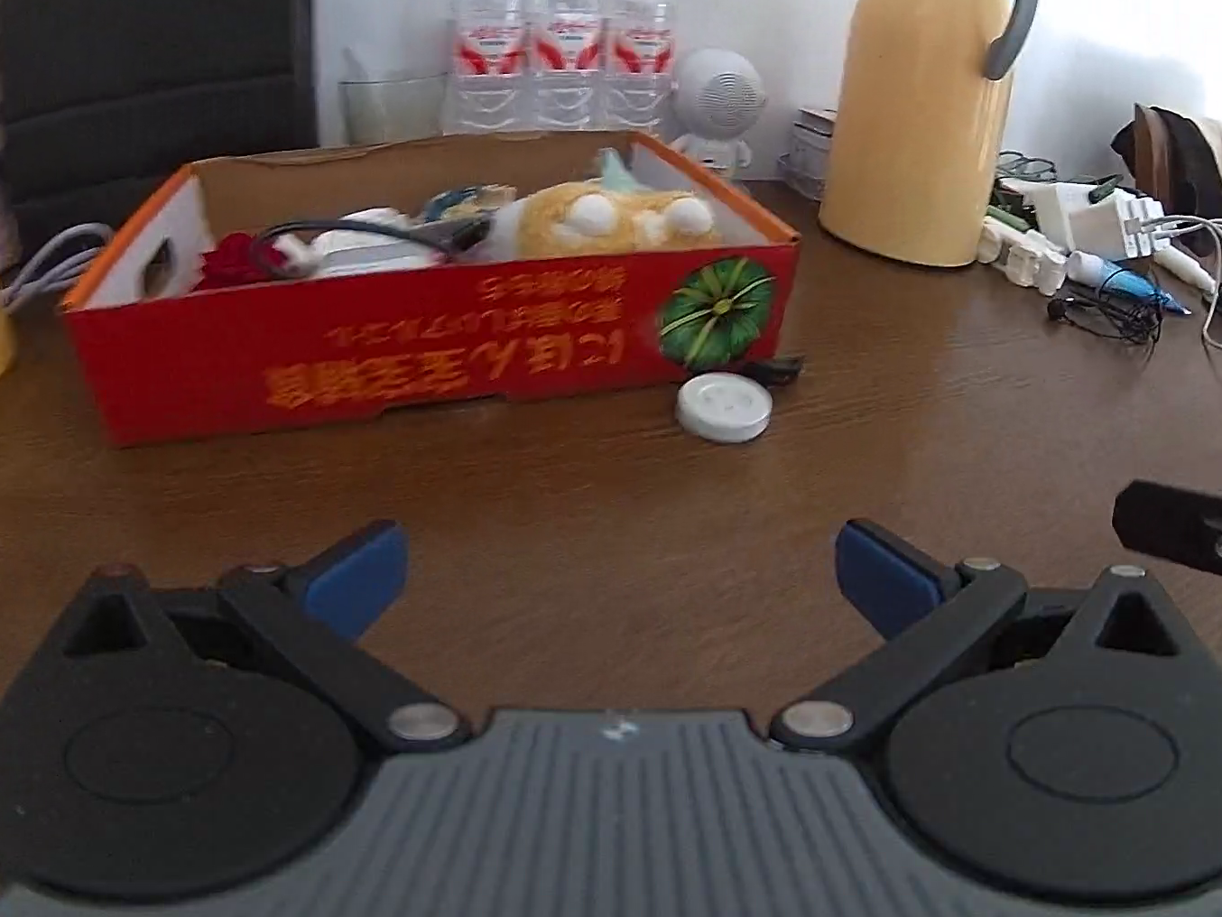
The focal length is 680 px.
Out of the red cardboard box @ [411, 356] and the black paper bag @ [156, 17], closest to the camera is the red cardboard box.
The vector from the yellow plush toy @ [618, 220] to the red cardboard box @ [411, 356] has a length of 11.2 cm.
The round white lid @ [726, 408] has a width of 4.1 cm.
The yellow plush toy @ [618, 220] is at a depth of 30.5 cm.
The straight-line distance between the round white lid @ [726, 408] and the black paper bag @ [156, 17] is 44.0 cm.
